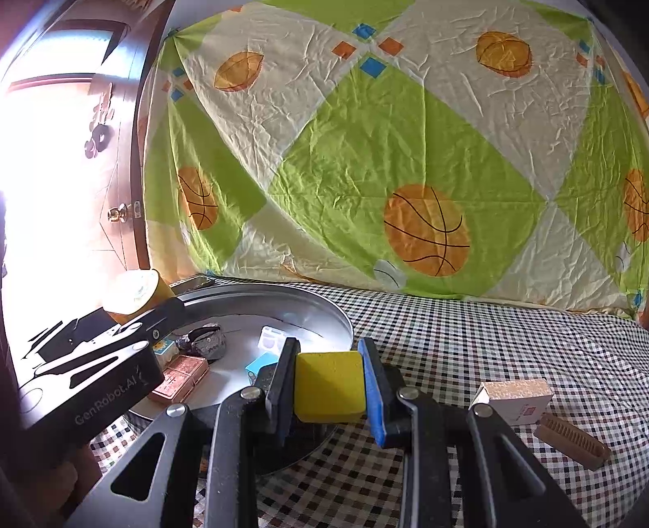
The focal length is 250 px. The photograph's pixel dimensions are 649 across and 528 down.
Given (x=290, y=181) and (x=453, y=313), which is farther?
(x=290, y=181)

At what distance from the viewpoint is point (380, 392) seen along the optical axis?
7.4 centimetres

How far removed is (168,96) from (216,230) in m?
0.46

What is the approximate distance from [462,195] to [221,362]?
0.43 m

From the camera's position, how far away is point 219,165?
0.51 m

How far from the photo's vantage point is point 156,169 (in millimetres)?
559

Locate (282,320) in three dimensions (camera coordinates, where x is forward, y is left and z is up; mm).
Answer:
(356, 61, -82)

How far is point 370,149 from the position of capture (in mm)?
392

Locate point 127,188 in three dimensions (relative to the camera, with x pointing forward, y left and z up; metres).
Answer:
(0.591, 0.624, 0.253)

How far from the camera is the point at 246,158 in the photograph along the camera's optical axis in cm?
48.0

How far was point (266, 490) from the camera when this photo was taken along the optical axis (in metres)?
0.12

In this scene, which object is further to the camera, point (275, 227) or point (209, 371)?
point (275, 227)

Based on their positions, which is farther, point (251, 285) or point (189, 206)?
point (189, 206)

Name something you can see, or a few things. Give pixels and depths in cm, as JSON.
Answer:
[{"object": "yellow block", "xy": [329, 386], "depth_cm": 9.2}]

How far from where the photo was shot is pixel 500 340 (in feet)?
0.94

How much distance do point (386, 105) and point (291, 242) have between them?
0.33 meters

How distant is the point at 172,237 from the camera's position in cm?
62.8

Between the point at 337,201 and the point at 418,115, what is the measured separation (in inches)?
8.38
